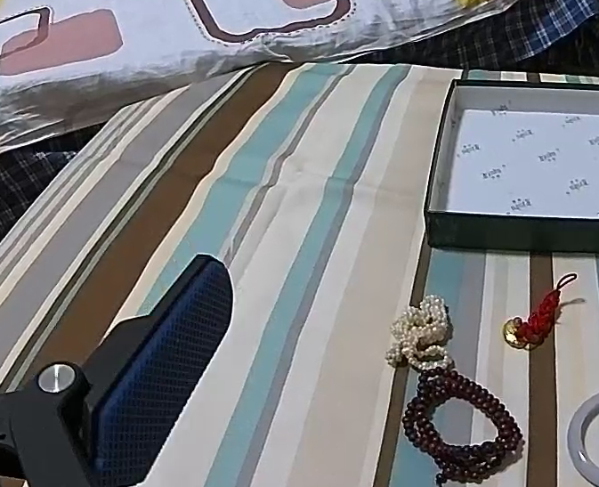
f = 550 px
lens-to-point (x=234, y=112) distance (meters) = 0.607
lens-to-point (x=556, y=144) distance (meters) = 0.467
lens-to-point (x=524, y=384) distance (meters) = 0.309
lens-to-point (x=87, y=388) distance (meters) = 0.084
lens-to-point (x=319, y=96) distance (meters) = 0.602
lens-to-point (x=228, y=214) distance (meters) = 0.473
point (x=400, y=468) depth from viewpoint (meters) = 0.289
